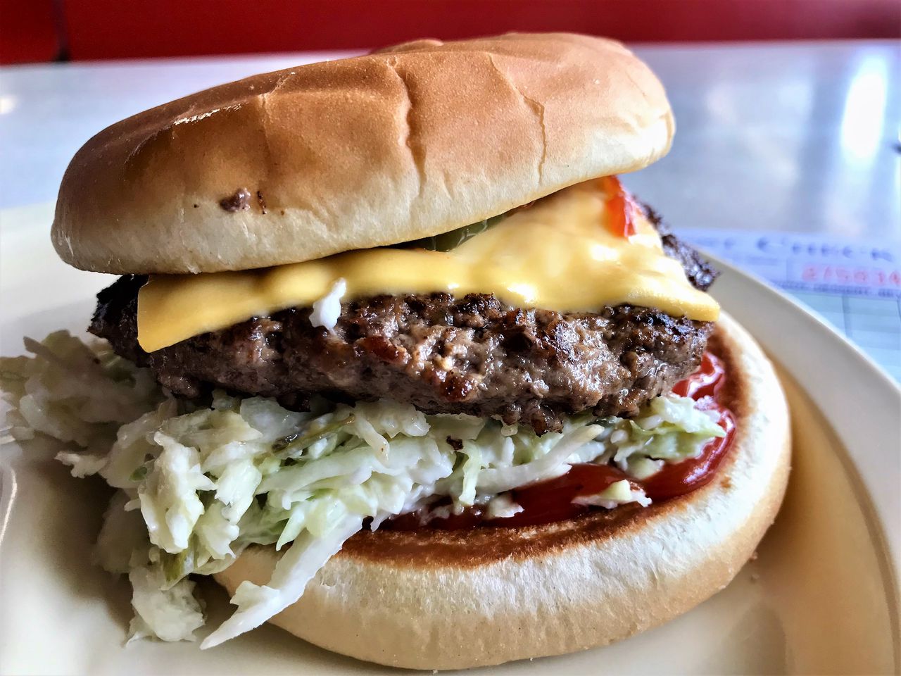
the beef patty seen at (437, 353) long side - 100 mm
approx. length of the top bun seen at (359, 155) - 99 mm
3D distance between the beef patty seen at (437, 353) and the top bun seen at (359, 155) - 34 mm
